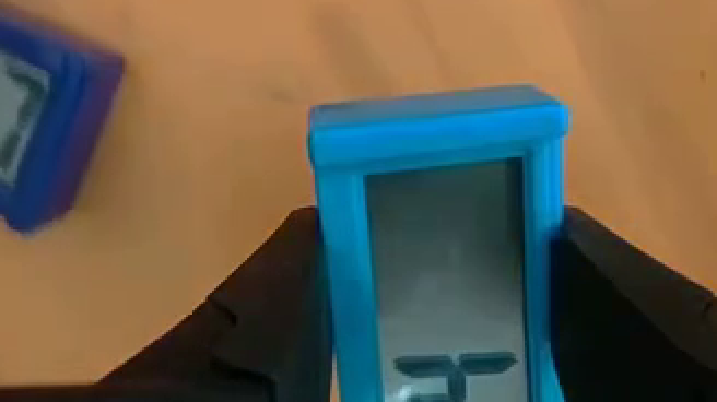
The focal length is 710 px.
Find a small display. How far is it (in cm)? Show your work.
Location: (442, 210)
Edges: (378, 318), (524, 306)
Apparent size = sqrt((524 - 378)^2 + (318 - 306)^2) = 146 px
Real size: about 2.1 cm
Depth = focal length * real size / apparent size = 710 * 2.1 / 146 = 10.2 cm
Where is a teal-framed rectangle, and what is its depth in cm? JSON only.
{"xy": [482, 125], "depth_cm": 9.3}
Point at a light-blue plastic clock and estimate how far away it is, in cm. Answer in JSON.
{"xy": [438, 164], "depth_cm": 9.5}
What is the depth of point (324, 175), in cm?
9.3
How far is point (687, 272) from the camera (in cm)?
13.6
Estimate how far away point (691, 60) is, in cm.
13.2
